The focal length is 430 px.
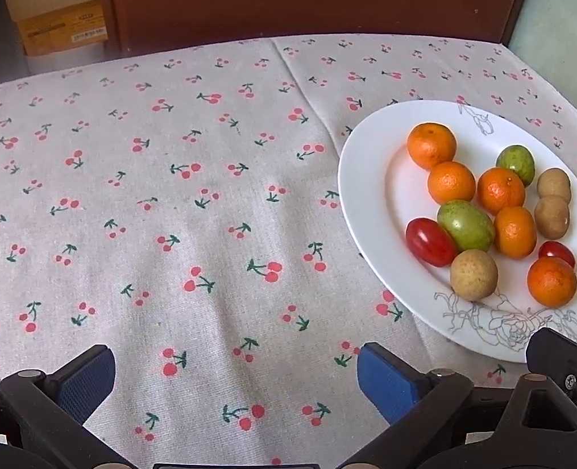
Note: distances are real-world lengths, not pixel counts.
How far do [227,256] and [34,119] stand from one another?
197mm

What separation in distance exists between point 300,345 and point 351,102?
190mm

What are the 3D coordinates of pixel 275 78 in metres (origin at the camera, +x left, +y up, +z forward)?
(0.008, 0.123, 0.319)

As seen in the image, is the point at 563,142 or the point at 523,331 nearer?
the point at 523,331

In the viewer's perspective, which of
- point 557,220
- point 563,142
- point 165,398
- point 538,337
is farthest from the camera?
point 563,142

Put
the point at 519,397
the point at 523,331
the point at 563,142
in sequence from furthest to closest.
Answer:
1. the point at 563,142
2. the point at 523,331
3. the point at 519,397

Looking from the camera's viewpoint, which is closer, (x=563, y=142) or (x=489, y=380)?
(x=489, y=380)

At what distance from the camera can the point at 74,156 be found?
10.07 inches

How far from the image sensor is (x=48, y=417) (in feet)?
0.225

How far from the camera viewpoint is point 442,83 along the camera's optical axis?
34.5 cm

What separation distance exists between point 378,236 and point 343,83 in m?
0.156

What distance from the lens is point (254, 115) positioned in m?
0.292

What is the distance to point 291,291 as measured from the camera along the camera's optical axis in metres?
0.214

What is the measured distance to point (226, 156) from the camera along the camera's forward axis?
0.871 feet

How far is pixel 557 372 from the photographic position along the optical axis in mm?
130

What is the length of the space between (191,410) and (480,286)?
150 mm

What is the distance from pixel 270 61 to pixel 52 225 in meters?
0.216

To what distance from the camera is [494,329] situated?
0.197 metres

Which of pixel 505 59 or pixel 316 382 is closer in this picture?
pixel 316 382

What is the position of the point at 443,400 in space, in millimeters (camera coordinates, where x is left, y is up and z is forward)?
(-35, -36, 84)

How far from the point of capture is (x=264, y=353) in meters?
0.194

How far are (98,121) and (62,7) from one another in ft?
0.842

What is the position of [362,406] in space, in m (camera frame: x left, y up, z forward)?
(-0.036, -0.078, 0.182)
